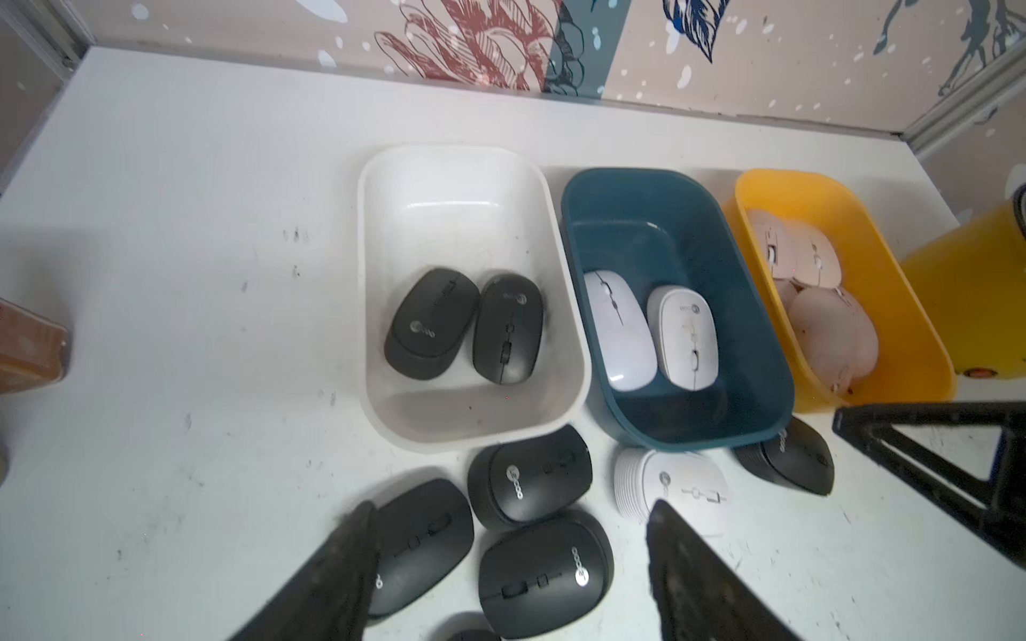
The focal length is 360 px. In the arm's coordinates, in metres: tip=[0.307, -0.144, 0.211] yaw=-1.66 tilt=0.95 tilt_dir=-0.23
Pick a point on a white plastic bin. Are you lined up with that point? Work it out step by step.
White plastic bin: at (443, 153)
Going straight down, the gripper lands at: (461, 509)
Offset right in the picture ≈ -0.035 m
Offset up in the picture ≈ 0.275 m
Picture right, in the arm's axes = (cos(yaw), sin(yaw)) = (cos(-1.66), sin(-1.66)) = (-0.089, -0.996)
Picture up, in the arm's axes = (-sin(yaw), cos(yaw)) = (0.996, -0.089)
Move = offset right * picture right + offset up * picture up = -0.035 * (-0.089, -0.996) + 0.275 * (0.996, -0.089) = (0.277, 0.010) m
Target = tip + move = (0.307, -0.144) + (0.277, 0.010) = (0.584, -0.134) m
Length of the move = sqrt(0.277^2 + 0.010^2) = 0.277 m
Lined up (within 0.02 m)? 0.277 >= 0.02, so no
